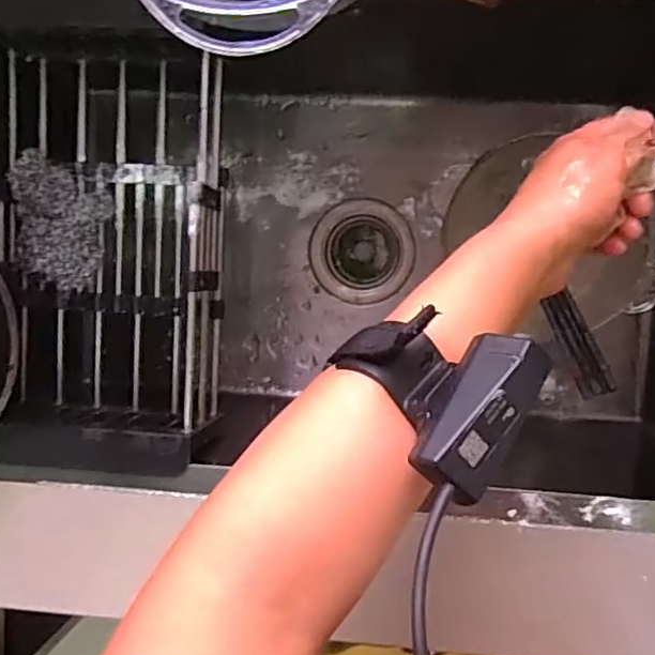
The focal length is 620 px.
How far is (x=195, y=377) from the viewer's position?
509 mm

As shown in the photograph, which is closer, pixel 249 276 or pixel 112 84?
pixel 112 84

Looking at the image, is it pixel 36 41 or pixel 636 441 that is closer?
pixel 36 41

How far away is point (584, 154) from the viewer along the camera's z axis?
0.336m

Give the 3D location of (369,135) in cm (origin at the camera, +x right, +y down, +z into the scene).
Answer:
(4.5, -19.8, 63.5)

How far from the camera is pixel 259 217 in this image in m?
0.661

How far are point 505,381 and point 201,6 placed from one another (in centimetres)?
26.4

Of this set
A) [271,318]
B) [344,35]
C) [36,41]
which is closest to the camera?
[36,41]

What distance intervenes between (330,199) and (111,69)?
233mm

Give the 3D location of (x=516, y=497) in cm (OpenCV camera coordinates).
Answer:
(14.1, 12.5, 45.1)

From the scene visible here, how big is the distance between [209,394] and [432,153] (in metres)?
0.331

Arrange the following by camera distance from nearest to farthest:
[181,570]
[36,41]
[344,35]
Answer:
[181,570] < [36,41] < [344,35]

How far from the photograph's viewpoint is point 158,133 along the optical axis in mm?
544

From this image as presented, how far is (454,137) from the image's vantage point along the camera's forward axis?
0.624 m

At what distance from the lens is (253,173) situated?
0.656m

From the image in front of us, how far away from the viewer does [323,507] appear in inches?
9.84

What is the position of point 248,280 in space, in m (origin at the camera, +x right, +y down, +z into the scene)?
(-0.082, -0.050, 0.668)

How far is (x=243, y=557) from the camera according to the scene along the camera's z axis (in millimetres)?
232

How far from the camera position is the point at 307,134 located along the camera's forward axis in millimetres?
640

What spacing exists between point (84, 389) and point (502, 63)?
484 mm

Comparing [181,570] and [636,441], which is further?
[636,441]

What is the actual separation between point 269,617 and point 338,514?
0.152ft

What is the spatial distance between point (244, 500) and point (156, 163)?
38.4 cm
